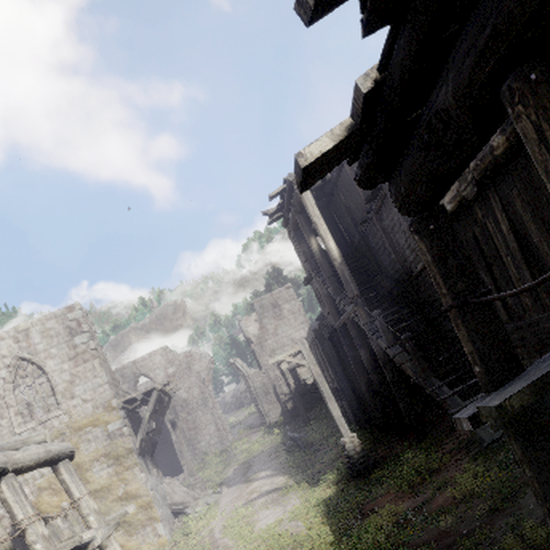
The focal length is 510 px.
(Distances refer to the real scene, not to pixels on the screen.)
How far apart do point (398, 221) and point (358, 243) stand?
5345 mm

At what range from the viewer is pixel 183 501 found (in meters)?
26.3

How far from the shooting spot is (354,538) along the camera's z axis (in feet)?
32.4

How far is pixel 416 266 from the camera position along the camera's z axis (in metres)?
17.0

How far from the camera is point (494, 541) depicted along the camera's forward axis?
7.56m

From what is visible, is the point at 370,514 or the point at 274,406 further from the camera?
the point at 274,406

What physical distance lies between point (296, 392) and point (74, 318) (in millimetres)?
17300

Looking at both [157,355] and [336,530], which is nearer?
[336,530]

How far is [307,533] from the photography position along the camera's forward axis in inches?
493

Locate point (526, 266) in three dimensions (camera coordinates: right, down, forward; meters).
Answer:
(3.62, -0.13, 7.11)

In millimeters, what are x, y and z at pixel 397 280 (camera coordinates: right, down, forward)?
(4815, 209, 19672)

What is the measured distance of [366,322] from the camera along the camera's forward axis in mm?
17820

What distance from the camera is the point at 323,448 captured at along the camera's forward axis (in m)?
25.6

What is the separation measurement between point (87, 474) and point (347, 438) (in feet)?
38.9

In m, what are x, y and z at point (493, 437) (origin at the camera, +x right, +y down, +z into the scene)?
(5.09, 3.75, 11.70)

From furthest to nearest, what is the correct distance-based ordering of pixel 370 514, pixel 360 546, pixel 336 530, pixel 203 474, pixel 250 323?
pixel 250 323
pixel 203 474
pixel 336 530
pixel 370 514
pixel 360 546

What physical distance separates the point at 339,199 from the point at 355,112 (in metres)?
18.1

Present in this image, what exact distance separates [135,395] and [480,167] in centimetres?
2049

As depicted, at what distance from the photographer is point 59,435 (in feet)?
74.4

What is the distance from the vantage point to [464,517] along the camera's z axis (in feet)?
29.7

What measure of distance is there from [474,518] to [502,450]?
8.95ft

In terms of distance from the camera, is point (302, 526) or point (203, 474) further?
point (203, 474)

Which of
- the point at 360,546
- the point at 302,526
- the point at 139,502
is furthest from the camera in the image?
the point at 139,502
